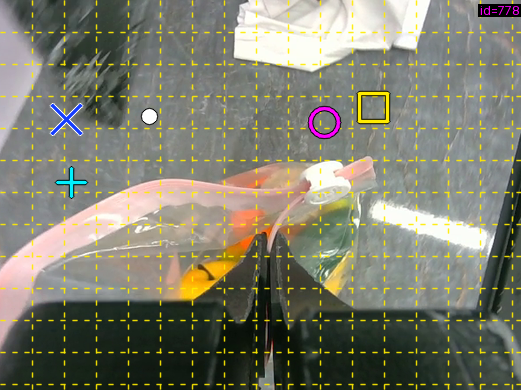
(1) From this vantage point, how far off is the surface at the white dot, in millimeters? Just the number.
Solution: 509
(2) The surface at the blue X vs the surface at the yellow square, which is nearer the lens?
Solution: surface at the yellow square
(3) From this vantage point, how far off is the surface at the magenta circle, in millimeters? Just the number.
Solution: 452
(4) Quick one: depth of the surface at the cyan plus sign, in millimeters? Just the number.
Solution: 511
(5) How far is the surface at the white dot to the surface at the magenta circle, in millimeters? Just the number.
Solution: 252
